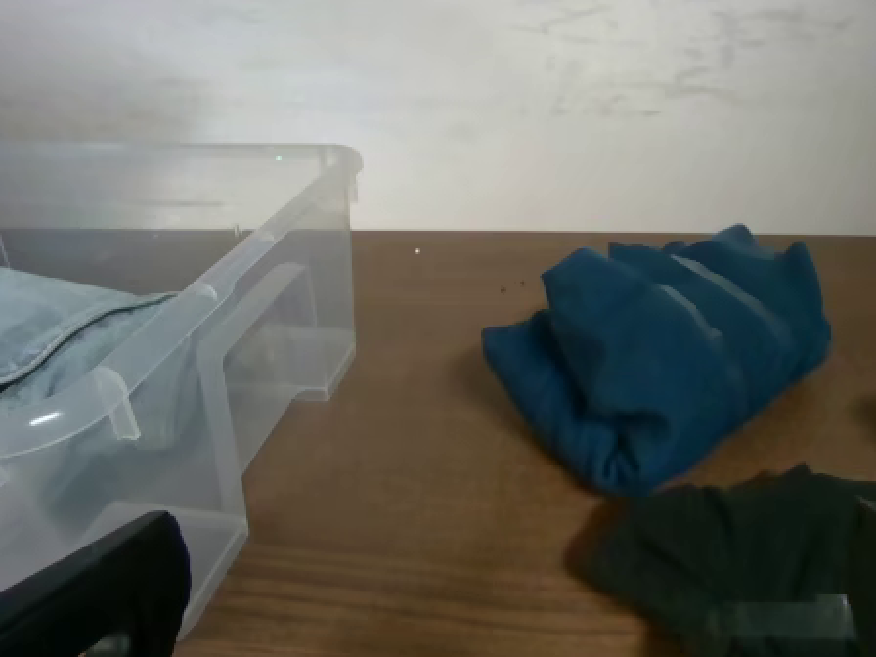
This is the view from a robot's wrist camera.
- Sighting down the gripper, is the blue garment @ column 681, row 329 within 5 cm of that line?
[A] Yes
[B] No
- [B] No
- The black garment @ column 712, row 548: how far in front of the fingers, along the direction the hand points?
[A] 6.3 cm
[B] 3.3 cm
[C] 1.7 cm
[D] 12.2 cm
- [D] 12.2 cm
- How far is the black garment @ column 712, row 548 laterally from where the fingertips are?
[A] right 9.1 cm
[B] left 9.1 cm
- [A] right 9.1 cm
